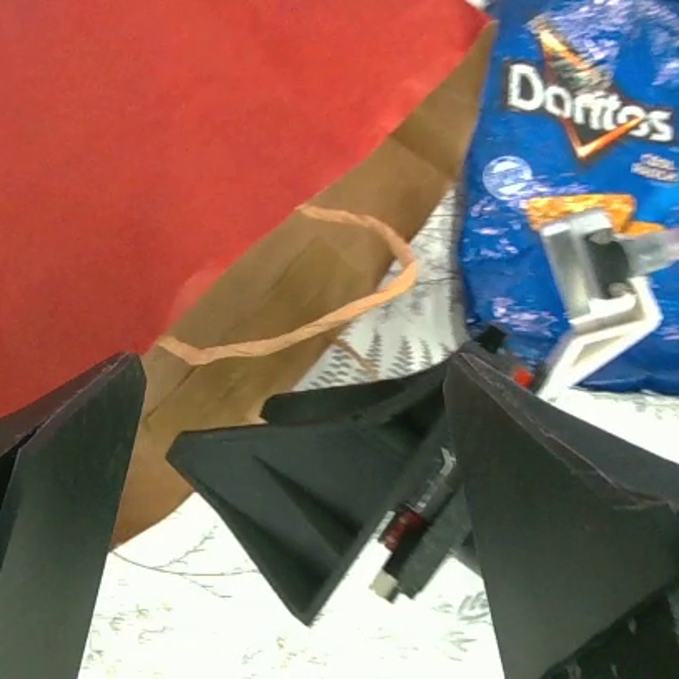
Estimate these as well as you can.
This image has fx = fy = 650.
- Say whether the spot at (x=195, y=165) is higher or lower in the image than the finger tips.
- higher
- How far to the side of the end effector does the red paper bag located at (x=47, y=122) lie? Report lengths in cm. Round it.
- 10 cm to the left
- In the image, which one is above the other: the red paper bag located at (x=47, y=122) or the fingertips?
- the red paper bag located at (x=47, y=122)
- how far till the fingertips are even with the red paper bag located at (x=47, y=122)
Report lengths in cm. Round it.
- around 13 cm
